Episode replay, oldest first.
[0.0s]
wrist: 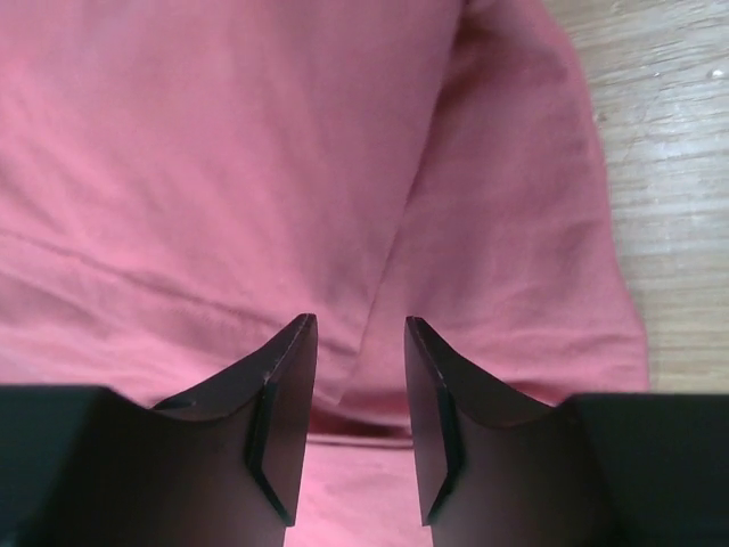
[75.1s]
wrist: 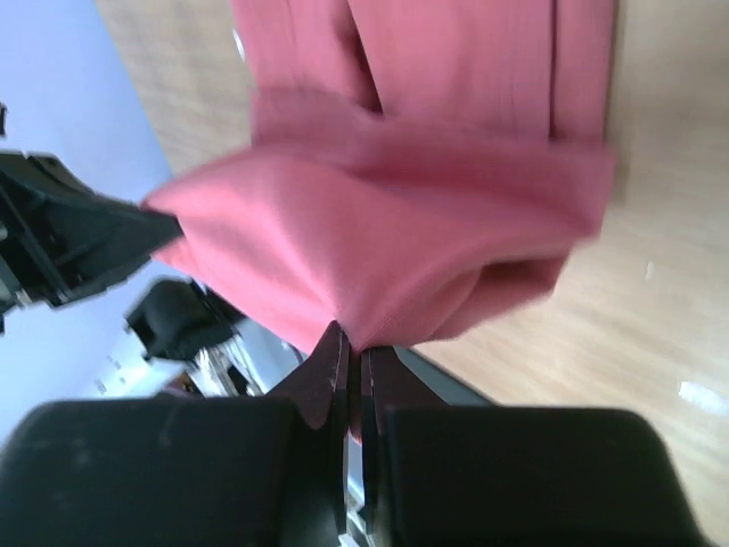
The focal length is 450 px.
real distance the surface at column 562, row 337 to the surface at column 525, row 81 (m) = 0.13
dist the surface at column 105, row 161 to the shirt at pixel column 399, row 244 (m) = 0.68
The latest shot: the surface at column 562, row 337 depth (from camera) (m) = 0.23
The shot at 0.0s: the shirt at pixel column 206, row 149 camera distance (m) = 0.14
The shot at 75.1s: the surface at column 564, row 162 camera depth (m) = 0.17
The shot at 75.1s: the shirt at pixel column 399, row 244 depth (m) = 0.15
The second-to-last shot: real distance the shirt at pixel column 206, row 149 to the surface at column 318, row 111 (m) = 0.04
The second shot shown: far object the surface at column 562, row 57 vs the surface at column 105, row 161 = surface at column 105, row 161
